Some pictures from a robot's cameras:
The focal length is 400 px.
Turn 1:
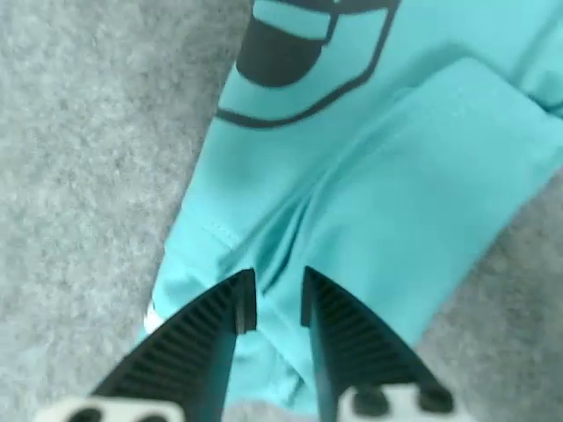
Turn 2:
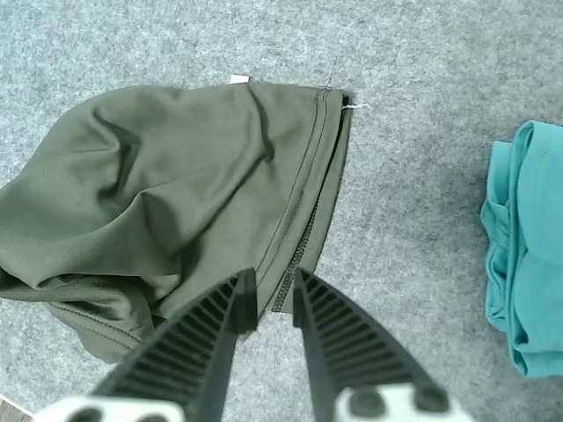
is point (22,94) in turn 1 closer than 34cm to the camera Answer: yes
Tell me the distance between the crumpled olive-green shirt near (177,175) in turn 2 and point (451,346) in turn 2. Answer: 21.8cm or so.
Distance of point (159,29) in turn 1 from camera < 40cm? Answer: yes
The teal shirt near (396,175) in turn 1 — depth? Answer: 15.4cm.
